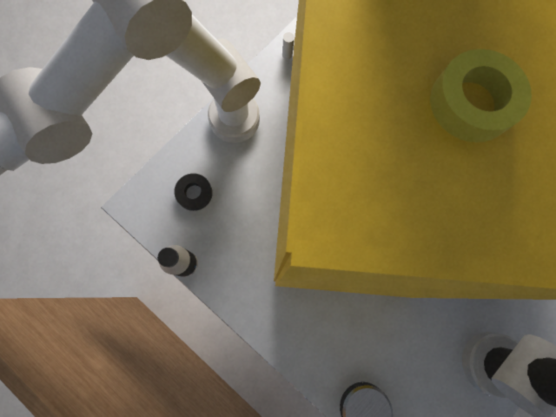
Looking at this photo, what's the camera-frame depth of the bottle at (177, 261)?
59 centimeters
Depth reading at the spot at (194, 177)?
73 centimeters
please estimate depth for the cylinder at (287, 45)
77 centimeters
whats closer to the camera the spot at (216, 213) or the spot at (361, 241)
The spot at (361, 241)
